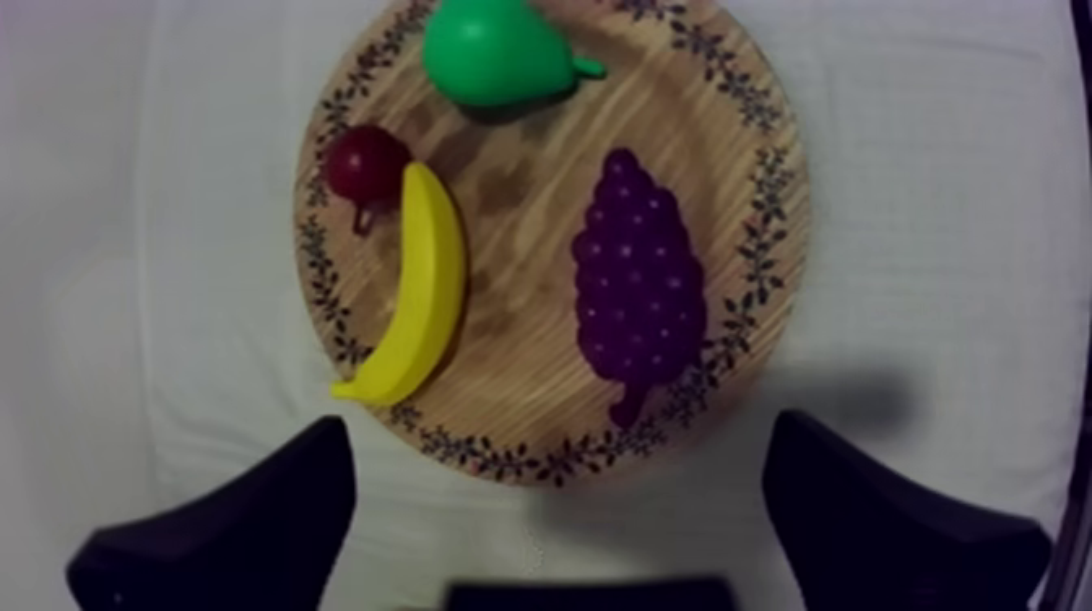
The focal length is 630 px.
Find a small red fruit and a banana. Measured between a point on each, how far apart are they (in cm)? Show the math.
Small red fruit: pixel (366, 164), depth ≈ 35.6 cm
Banana: pixel (420, 283), depth ≈ 35.3 cm
Difference in the image plane ≈ 7.9 cm
Depth difference = 35.6 - 35.3 = 0.3 cm
Distance = √(difference in the image plane² + depth difference²) = √(7.9² + 0.3²) = 7.9 cm
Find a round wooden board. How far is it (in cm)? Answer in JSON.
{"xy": [520, 213], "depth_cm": 36.9}
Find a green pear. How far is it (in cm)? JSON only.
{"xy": [493, 49], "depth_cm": 30.8}
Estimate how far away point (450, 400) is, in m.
0.389
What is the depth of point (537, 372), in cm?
37.4
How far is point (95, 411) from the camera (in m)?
0.466
